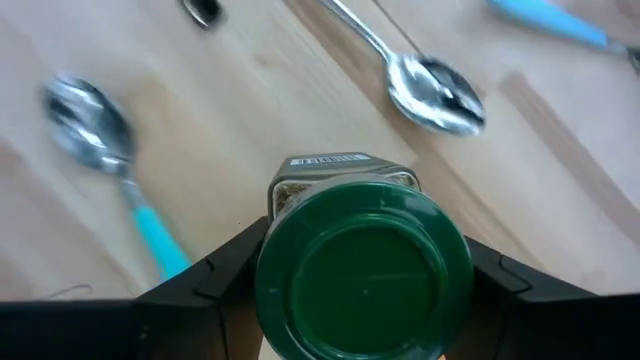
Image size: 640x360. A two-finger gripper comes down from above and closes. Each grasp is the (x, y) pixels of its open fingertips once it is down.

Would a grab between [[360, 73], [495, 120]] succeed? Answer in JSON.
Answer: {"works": true}

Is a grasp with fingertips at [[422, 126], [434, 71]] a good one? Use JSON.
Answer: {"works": false, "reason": "too_narrow"}

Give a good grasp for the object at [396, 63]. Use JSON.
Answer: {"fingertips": [[415, 149], [441, 49]]}

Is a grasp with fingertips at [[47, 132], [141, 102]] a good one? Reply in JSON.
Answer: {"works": true}

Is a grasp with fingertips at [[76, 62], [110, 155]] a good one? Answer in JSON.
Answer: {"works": false, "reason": "finger_hits_object"}

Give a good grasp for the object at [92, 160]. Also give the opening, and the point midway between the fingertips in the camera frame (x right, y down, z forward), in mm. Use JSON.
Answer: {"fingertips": [[48, 141], [151, 120]], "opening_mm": 60, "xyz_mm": [-127, -28, 189]}

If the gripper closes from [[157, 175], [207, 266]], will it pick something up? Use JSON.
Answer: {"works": false, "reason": "slips"}

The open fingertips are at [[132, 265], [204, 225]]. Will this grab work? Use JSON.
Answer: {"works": true}

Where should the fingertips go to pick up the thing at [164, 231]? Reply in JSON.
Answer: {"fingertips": [[134, 248], [187, 218]]}

